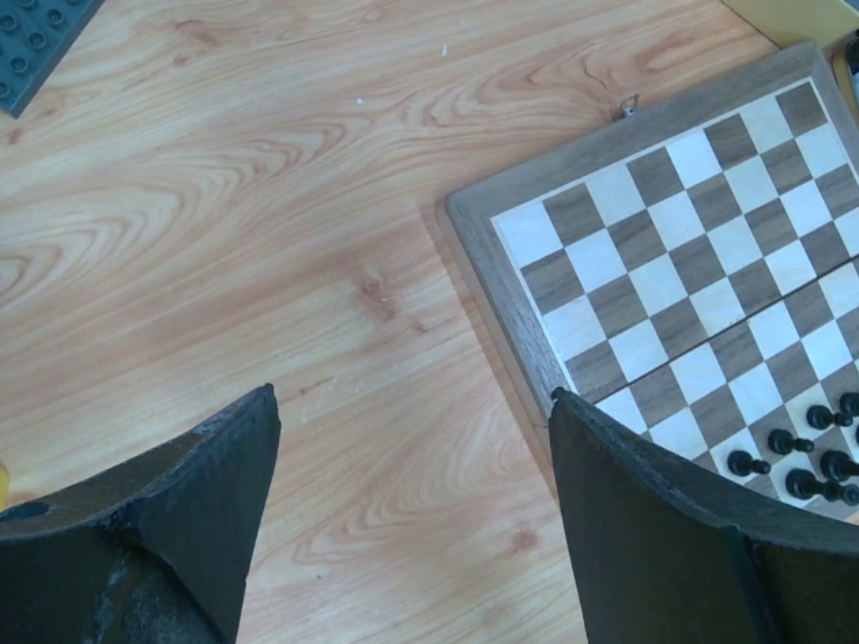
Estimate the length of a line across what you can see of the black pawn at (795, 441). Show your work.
Real size ≈ 2.8 cm
Edge pixels: (768, 441), (812, 441)
Apparent size = 812 - 768 = 44 px
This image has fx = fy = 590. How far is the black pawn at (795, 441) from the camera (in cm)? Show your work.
Depth = focal length * real size / apparent size = 590 * 2.8 / 44 = 37.5 cm
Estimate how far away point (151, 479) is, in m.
0.087
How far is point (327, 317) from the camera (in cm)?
33.7
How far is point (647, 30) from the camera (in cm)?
39.4
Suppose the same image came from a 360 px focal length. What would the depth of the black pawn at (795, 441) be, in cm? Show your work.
Depth = focal length * real size / apparent size = 360 * 2.8 / 44 = 22.9 cm
